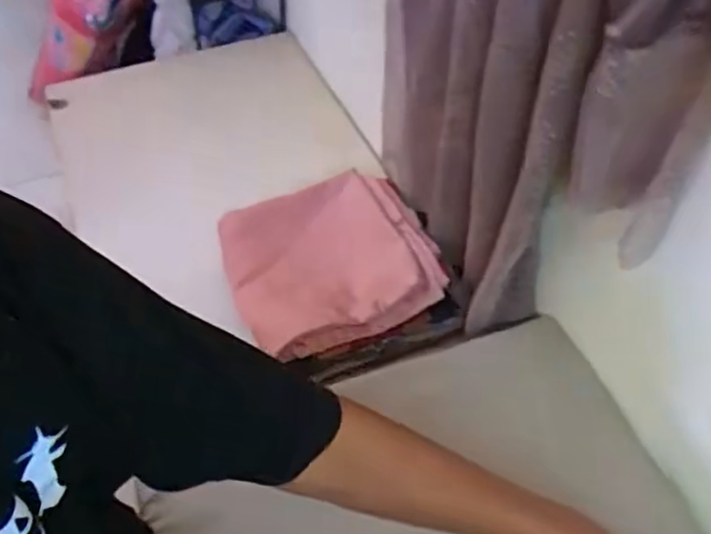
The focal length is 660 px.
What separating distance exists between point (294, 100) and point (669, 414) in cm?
85.0

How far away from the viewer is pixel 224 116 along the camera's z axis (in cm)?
134.6

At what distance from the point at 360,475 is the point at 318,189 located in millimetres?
566

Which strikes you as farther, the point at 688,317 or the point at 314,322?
the point at 314,322

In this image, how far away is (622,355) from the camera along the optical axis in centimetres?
69.8

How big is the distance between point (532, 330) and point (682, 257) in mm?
193

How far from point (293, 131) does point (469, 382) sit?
719mm

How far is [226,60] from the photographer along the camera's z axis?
1296 millimetres

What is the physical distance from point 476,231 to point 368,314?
17.0 centimetres

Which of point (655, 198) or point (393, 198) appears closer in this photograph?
point (655, 198)

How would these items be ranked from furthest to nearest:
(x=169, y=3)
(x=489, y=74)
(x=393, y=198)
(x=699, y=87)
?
1. (x=169, y=3)
2. (x=393, y=198)
3. (x=489, y=74)
4. (x=699, y=87)

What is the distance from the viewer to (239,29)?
4.486 ft

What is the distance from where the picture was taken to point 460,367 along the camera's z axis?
2.373ft

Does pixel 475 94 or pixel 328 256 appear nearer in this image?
pixel 475 94

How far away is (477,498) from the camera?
450mm

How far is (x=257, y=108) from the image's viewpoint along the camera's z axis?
129.5 cm

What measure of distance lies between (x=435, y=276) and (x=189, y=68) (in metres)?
0.776

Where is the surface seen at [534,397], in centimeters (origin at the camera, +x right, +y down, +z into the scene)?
(18.5, 13.5, 69.0)

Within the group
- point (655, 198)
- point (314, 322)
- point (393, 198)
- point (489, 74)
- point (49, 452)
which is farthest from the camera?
point (393, 198)

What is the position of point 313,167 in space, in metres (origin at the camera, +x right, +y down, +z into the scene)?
(-0.080, -0.191, 1.267)

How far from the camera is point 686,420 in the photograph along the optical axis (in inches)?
26.50

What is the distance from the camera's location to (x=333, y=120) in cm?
121.9

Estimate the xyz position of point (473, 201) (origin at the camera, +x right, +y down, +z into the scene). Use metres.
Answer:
(0.145, -0.081, 0.818)
